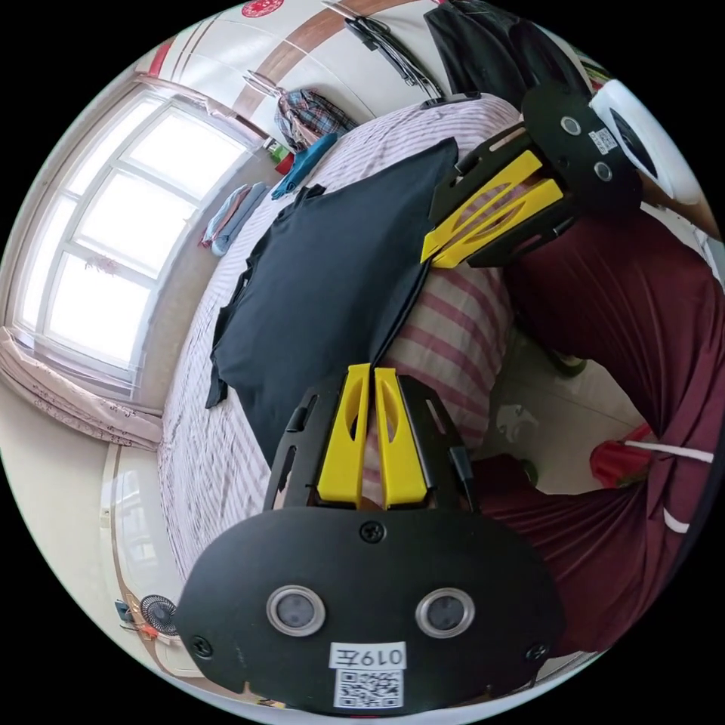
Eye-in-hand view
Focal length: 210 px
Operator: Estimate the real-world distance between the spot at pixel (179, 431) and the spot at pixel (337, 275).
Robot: I'd say 65.5 in.
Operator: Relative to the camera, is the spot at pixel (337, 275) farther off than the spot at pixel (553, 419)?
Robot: no
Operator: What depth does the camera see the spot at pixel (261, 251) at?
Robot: Around 32.5 in.
